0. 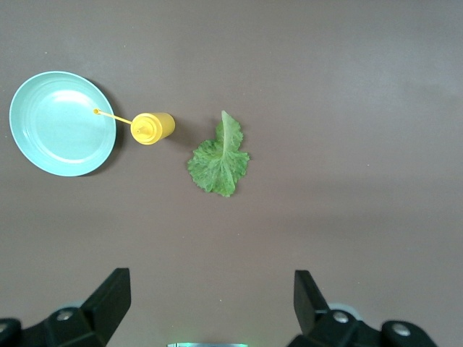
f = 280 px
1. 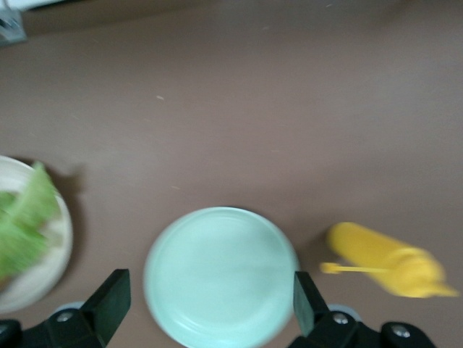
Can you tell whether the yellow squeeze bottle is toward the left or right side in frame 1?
right

